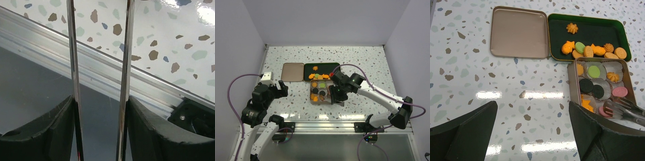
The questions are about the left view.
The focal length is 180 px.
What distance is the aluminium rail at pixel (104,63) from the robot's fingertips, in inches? 7.4 in.
